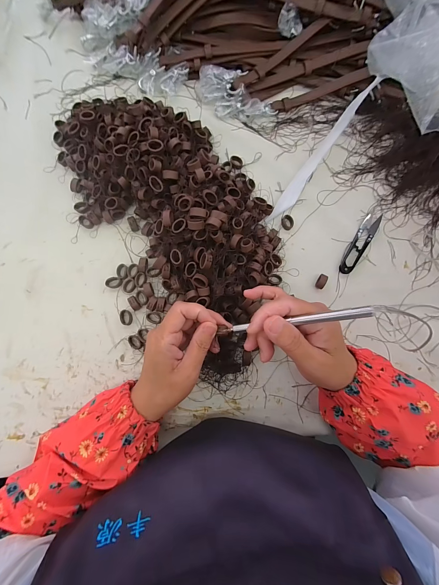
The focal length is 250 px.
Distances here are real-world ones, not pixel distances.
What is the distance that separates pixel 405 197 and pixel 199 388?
1.322 feet

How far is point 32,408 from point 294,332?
0.348 metres

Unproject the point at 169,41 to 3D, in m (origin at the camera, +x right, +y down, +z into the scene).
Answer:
(-0.076, -0.382, 0.377)

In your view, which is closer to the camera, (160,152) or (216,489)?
(216,489)

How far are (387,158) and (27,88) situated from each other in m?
0.571

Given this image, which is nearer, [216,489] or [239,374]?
[216,489]

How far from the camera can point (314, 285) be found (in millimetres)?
355

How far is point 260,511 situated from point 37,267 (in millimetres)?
397

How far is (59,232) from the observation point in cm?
36.6

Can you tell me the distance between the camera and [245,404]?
329 mm

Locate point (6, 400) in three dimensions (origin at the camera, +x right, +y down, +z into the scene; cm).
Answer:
(-27.9, 14.2, 32.5)

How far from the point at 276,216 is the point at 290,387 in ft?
0.788

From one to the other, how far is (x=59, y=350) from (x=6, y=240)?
0.185m

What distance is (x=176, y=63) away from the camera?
0.383 meters

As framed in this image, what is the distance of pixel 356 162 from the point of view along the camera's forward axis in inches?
14.69

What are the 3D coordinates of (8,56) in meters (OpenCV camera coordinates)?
(-0.342, -0.383, 0.402)

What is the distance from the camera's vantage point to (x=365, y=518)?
0.192 m

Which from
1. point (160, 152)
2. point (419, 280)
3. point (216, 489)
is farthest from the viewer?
point (419, 280)

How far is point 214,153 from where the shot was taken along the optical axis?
0.374m

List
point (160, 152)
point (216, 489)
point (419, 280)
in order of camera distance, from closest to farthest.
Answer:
point (216, 489), point (160, 152), point (419, 280)

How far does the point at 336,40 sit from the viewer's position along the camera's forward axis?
0.371 metres

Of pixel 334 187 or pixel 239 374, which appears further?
pixel 334 187

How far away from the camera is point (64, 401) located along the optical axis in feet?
1.072
